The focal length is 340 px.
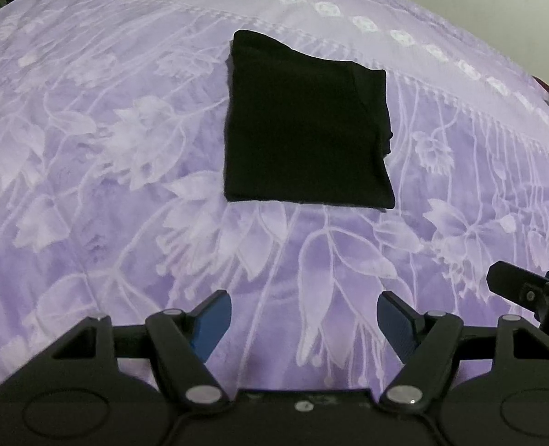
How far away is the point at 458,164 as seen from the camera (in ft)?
1.50

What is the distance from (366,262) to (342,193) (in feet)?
0.26

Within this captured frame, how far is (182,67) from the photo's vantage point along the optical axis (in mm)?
419

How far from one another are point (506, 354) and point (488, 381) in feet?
0.04

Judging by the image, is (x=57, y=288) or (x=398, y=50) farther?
(x=398, y=50)

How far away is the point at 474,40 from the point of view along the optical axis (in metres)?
0.87

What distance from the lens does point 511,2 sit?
3.561ft

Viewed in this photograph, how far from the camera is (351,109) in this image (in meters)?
0.44

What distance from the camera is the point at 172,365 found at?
0.237 ft

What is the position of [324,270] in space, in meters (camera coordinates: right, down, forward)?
(0.043, 0.042, 0.292)

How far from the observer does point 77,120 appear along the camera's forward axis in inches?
12.58

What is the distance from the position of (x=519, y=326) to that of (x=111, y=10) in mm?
691

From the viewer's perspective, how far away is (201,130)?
1.162 ft

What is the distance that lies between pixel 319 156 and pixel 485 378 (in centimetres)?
32.8

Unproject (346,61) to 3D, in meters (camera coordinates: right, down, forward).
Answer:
(0.113, -0.262, 0.501)

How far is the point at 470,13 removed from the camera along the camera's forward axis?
3.971 feet

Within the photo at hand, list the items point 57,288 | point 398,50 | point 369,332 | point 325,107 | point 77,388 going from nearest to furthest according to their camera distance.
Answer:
point 77,388 < point 57,288 < point 369,332 < point 325,107 < point 398,50

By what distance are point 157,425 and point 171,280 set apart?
0.21 meters

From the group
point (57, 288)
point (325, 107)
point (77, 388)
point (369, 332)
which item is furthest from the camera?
point (325, 107)

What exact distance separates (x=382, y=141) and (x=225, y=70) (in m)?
0.23

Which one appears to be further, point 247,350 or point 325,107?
point 325,107

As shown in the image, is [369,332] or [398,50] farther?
[398,50]

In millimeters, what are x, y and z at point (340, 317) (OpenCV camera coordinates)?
(54, 78, 272)
